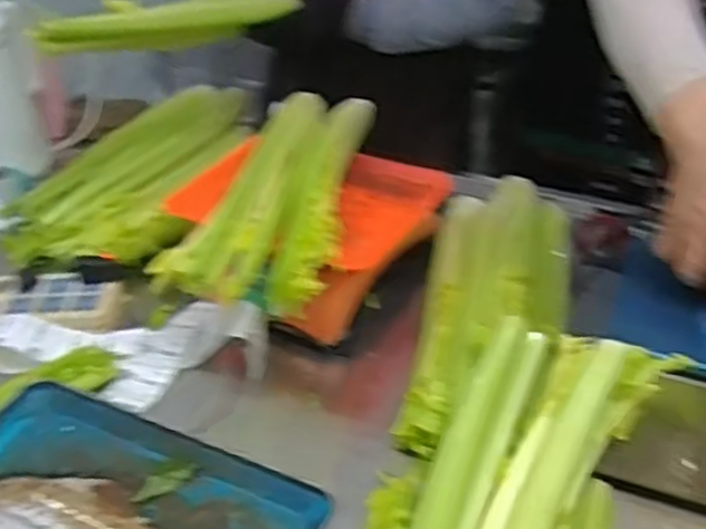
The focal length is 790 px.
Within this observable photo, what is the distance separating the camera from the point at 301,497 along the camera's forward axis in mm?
607

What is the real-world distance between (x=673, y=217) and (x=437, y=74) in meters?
0.682

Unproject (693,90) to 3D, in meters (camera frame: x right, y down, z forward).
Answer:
(0.276, -0.140, 0.687)

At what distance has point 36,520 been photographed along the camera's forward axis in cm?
59.8

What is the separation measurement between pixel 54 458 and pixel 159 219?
418mm

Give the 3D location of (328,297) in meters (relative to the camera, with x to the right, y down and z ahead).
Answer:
(-0.027, 0.037, 0.849)

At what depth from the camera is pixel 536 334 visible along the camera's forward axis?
1.492 ft

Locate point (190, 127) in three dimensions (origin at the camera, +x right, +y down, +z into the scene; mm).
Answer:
(-265, -219, 1281)

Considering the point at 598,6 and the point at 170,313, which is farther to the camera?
the point at 170,313

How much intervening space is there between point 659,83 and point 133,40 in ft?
2.150

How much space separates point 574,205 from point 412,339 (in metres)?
0.359

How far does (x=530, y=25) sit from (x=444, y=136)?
56.2 cm

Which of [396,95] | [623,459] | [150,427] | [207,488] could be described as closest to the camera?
[207,488]

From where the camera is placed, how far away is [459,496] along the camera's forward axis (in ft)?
1.322

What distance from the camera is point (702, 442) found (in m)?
0.769

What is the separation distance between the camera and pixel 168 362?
0.896 meters

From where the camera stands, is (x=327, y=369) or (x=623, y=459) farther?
(x=327, y=369)

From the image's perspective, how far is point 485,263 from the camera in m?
0.937

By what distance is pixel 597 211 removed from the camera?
1.115 metres

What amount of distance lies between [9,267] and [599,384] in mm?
860

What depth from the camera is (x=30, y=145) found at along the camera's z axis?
1.263m

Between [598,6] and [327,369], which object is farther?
[327,369]

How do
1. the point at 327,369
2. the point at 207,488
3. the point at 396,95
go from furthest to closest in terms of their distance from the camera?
the point at 396,95
the point at 327,369
the point at 207,488
